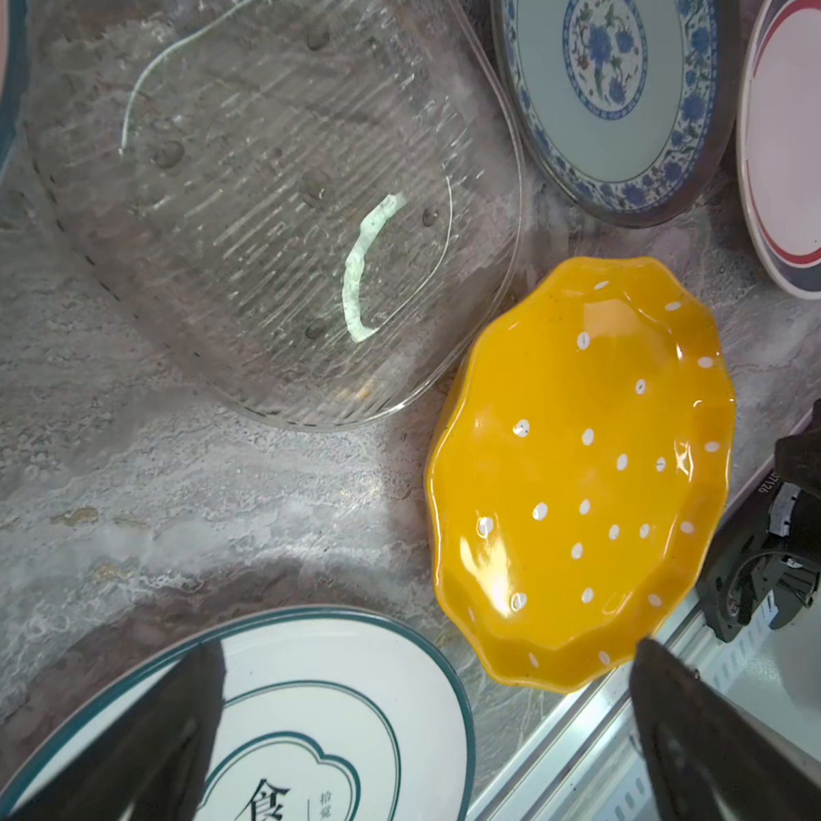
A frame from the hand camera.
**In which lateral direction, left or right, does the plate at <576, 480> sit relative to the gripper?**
right

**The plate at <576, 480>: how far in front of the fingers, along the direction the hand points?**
5.1 in

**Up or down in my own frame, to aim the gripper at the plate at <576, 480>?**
down

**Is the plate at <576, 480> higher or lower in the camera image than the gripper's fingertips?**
higher

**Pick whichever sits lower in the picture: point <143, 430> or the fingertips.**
the fingertips

